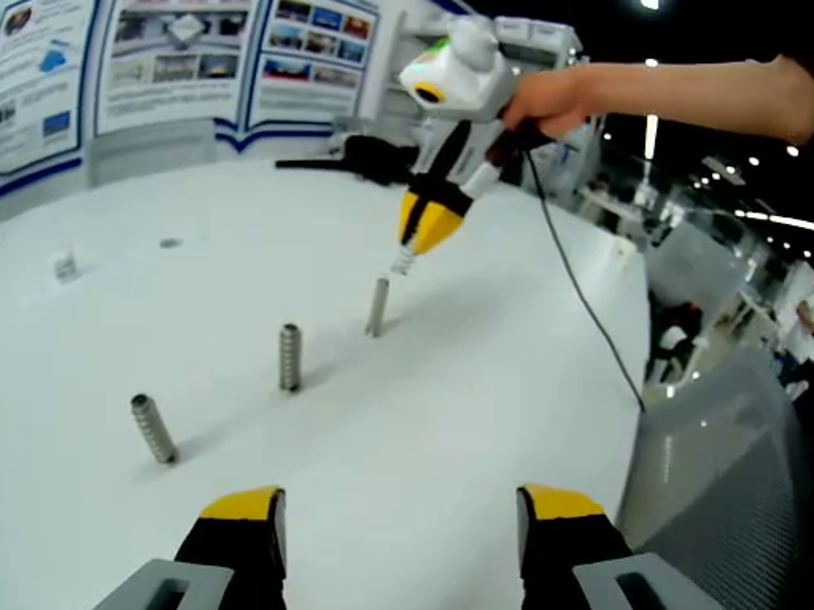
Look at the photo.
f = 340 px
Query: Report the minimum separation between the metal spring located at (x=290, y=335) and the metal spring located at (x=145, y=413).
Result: 4 inches
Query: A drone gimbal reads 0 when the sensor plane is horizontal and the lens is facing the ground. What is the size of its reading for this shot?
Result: 59°
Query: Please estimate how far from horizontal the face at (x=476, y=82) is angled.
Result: 81°
